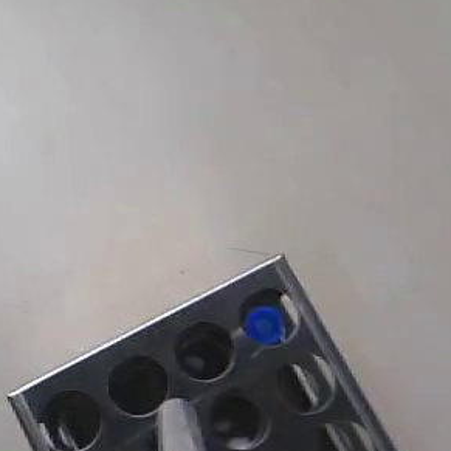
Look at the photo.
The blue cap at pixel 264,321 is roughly 1.4 cm across.
